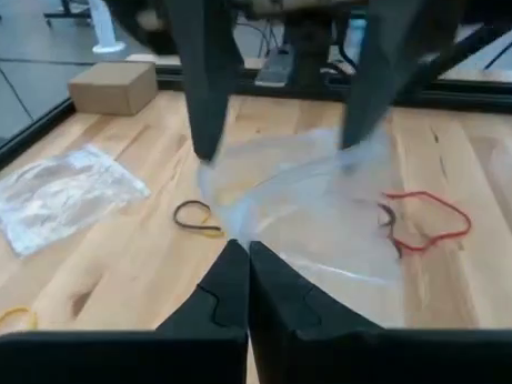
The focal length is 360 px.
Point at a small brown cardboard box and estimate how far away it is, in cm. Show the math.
Position in the image: (113, 90)
Edge pixels: (69, 88), (157, 88)
Size in pixels = 157 - 69 = 88 px
Real size: about 14.2 cm
Depth = focal length * real size / size in pixels = 360 * 14.2 / 88 = 58.1 cm
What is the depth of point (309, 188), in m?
0.405
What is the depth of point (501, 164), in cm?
41.9
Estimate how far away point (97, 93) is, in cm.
56.8
